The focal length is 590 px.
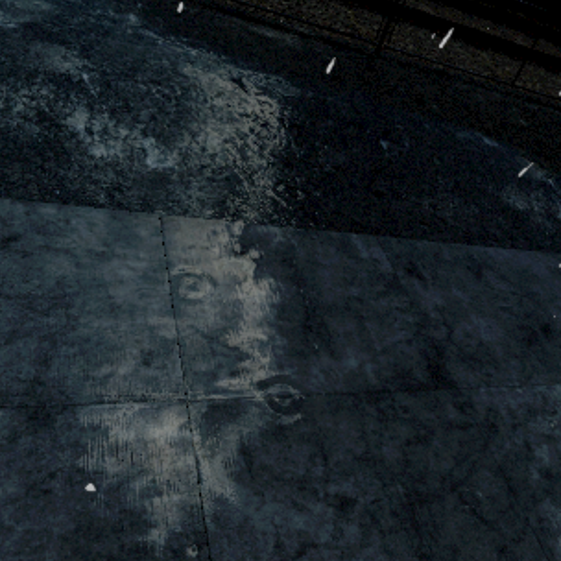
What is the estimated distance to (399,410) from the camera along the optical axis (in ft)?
8.96

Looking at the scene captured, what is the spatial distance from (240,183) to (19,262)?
7.18 ft

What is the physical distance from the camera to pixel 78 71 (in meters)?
4.77

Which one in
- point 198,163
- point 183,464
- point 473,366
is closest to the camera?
point 183,464

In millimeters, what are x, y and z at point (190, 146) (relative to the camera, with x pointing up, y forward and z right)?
(1049, 4743, -663)

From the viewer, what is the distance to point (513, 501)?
251 cm

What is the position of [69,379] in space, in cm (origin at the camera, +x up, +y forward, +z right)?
(-38, 242, -79)

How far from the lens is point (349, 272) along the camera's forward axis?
11.3 feet

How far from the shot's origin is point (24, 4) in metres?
5.25

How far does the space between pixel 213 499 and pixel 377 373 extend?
105 cm

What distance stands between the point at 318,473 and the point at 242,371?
1.86 ft

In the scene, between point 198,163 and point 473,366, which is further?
point 198,163

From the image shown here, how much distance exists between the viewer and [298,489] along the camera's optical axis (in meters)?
2.29

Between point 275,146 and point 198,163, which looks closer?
point 198,163

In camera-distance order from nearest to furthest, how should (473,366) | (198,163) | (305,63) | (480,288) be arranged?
(473,366) → (480,288) → (198,163) → (305,63)

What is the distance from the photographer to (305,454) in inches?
95.3

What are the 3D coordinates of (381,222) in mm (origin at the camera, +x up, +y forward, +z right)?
(491, 4885, 869)

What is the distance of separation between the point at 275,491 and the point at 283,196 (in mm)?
2882

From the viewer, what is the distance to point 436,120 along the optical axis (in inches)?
246

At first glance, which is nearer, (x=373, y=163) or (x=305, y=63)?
(x=373, y=163)

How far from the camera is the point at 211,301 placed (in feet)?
9.66

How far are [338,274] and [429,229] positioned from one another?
194cm

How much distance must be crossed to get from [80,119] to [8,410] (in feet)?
9.37
